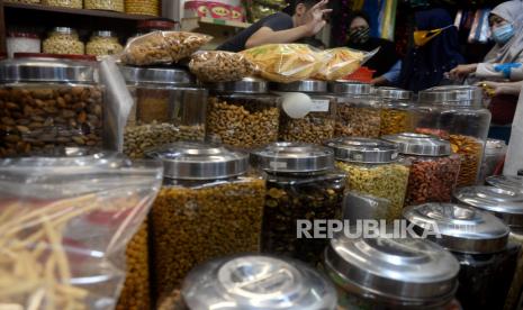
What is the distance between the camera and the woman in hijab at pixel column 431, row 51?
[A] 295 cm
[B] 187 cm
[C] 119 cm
[A] 295 cm
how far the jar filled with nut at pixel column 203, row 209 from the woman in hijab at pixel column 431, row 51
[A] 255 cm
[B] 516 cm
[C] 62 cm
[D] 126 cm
[A] 255 cm
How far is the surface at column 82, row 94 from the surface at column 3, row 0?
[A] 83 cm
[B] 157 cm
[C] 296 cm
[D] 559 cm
[B] 157 cm
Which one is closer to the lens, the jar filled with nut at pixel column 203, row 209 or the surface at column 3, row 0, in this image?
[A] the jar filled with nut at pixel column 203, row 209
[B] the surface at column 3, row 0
[A] the jar filled with nut at pixel column 203, row 209
